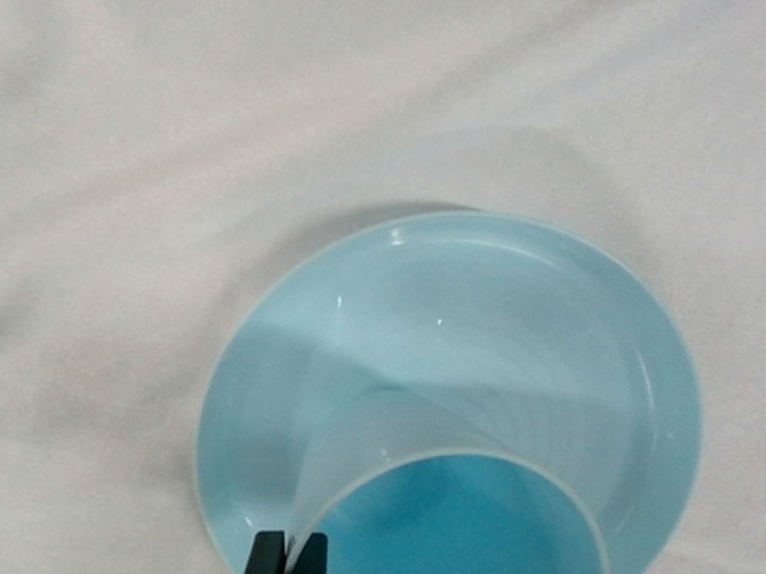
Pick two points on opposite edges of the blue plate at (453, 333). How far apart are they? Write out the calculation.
Real size ≈ 18.4 cm
Edges: (212, 379), (697, 416)
Apparent size = √((697 - 212)² + (416 - 379)²) = 486 px
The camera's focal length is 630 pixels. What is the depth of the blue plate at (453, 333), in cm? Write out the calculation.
Distance = focal length · real size / apparent size = 630 · 18.4 / 486 = 23.9 cm
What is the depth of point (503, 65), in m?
0.204
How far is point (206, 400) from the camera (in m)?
0.236
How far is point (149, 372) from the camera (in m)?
0.235
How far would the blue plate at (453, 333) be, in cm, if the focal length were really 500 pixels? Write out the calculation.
Distance = focal length · real size / apparent size = 500 · 18.4 / 486 = 18.9 cm
